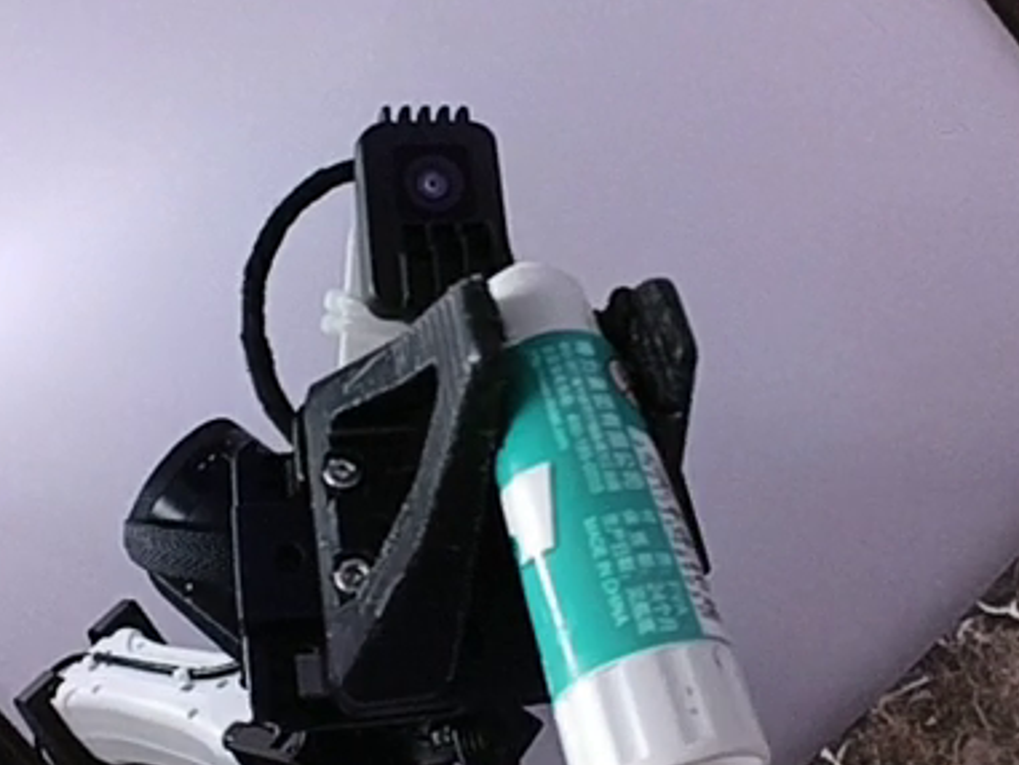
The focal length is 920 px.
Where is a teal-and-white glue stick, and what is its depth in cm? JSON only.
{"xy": [661, 736], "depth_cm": 9.2}
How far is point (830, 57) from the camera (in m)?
0.64
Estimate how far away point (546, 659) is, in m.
0.11
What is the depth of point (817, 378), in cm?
64.6
